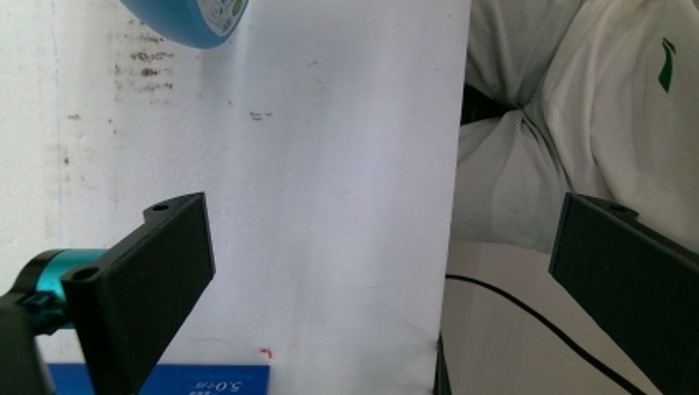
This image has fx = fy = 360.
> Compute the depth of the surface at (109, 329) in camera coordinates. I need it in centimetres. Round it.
6 cm
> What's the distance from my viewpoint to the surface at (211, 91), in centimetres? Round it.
26 cm
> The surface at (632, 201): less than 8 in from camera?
no
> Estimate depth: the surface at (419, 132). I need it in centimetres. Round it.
29 cm
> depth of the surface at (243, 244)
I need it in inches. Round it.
11 in
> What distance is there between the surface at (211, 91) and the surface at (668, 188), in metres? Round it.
0.43 m
